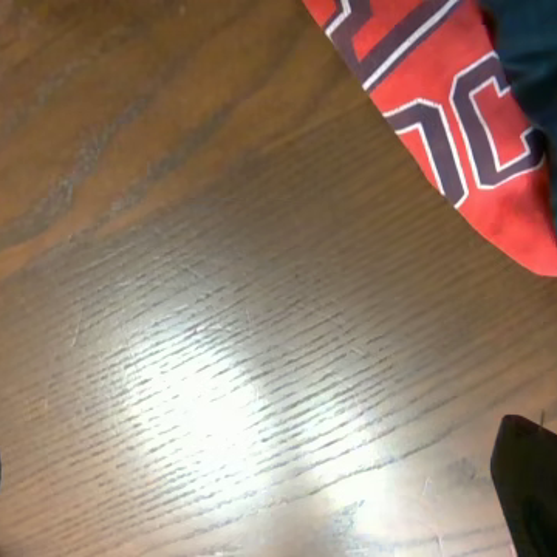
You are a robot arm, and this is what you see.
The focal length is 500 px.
The gripper tips — how far from the red T-shirt located at (412, 44) in millimetres? Answer: 157 millimetres
